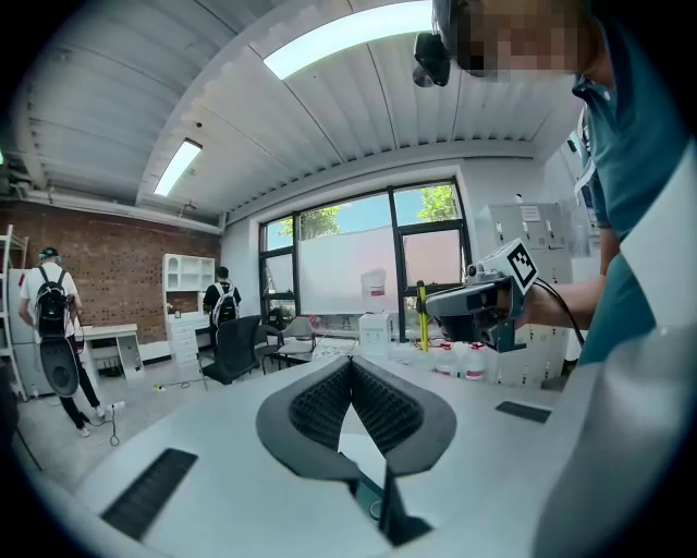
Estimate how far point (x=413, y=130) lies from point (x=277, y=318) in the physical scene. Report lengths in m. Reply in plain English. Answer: The segment joining point (x=277, y=318) and point (x=413, y=130) has a length of 3.87 metres.
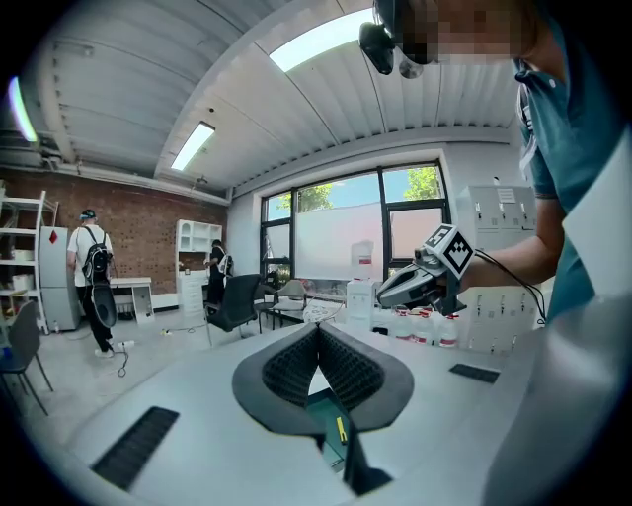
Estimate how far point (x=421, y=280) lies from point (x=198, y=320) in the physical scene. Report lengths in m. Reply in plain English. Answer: The segment joining point (x=198, y=320) and point (x=421, y=280) has a length of 3.53 metres.
